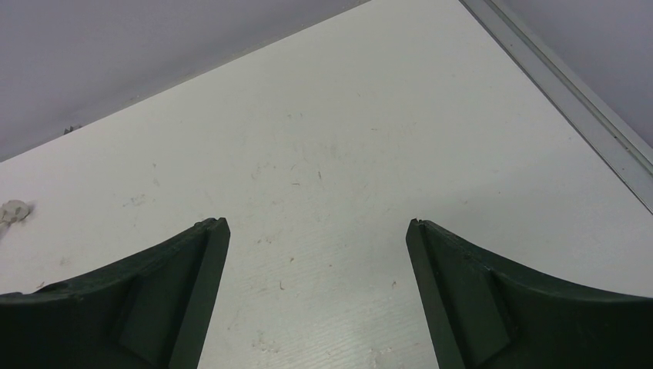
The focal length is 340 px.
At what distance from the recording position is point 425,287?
128 mm

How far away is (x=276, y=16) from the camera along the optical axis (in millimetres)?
560

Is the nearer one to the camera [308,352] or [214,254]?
[214,254]

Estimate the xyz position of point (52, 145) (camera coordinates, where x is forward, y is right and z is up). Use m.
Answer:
(0.582, -0.479, 0.068)

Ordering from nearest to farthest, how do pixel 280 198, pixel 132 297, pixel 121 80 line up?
pixel 132 297, pixel 280 198, pixel 121 80

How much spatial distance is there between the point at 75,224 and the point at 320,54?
428mm

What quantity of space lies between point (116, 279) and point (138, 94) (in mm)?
610

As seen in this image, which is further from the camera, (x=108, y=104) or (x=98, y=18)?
(x=108, y=104)

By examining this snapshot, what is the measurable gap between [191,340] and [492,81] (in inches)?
15.94

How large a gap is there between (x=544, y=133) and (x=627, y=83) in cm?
11.3

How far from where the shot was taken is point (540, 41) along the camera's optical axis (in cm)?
41.6

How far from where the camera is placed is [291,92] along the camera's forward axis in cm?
47.2

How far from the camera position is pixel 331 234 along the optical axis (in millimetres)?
350

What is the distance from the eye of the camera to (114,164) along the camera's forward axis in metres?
0.507

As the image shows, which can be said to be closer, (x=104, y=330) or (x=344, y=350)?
(x=104, y=330)

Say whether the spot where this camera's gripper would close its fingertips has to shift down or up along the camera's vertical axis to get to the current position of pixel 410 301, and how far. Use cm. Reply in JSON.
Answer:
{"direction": "down", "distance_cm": 8.7}

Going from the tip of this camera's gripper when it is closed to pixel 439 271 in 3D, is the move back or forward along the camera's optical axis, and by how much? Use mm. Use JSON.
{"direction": "back", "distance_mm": 37}

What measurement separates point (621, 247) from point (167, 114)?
1.903ft

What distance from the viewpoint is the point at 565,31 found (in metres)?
0.401

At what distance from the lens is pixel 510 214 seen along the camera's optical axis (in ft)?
1.011

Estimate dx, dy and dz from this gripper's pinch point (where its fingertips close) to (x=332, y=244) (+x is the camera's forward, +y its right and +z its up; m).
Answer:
(0.195, 0.012, -0.044)

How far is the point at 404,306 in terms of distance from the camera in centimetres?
29.6

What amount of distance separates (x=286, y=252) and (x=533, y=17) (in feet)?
1.458

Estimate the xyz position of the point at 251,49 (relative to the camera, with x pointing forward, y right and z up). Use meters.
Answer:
(0.558, -0.121, 0.225)

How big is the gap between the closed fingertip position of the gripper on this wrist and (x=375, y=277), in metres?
0.187

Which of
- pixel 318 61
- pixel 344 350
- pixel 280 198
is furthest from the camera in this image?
pixel 318 61

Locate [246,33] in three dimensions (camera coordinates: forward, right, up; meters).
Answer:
(0.568, -0.132, 0.257)
